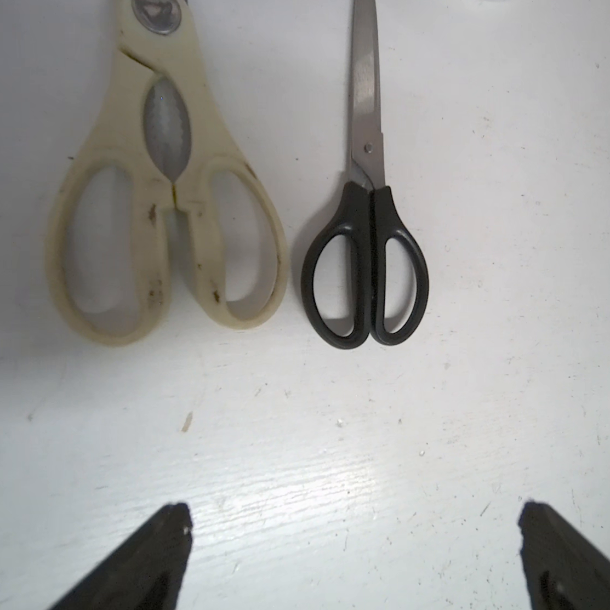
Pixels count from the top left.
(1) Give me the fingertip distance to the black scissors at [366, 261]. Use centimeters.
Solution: roughly 10.6 cm
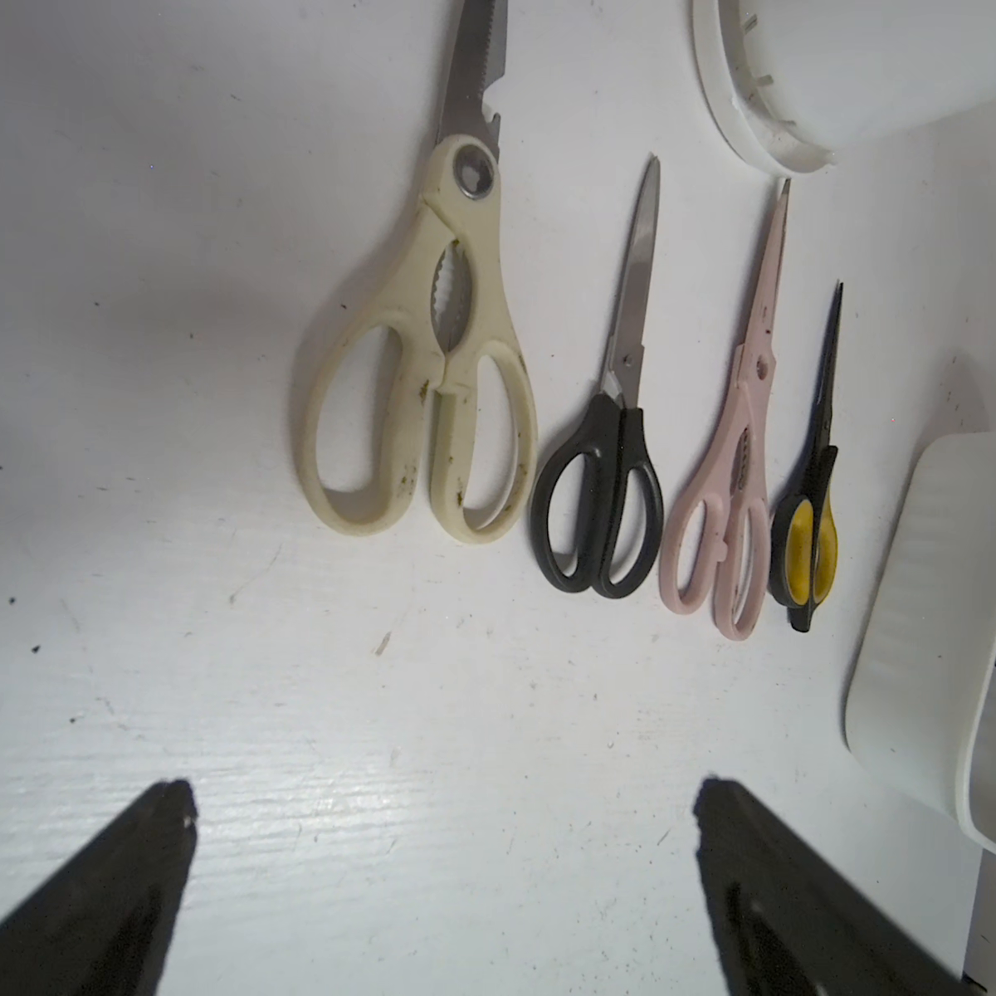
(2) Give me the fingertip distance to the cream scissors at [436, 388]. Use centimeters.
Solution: roughly 11.5 cm
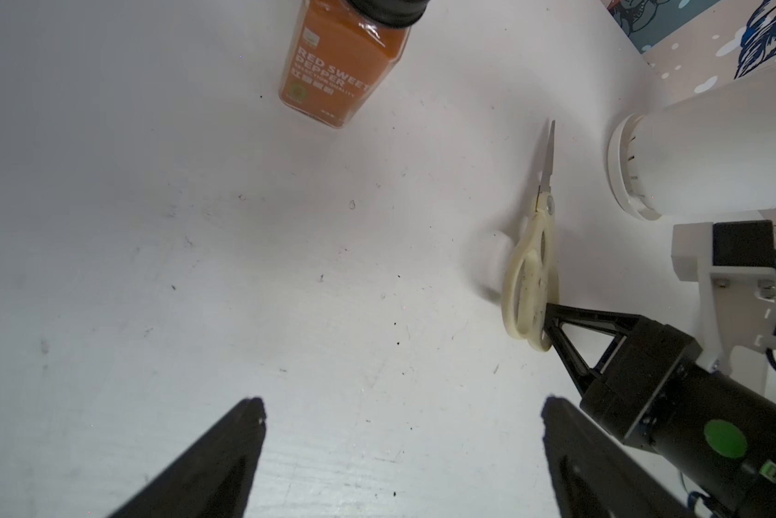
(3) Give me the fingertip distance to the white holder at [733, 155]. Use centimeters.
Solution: roughly 35.2 cm
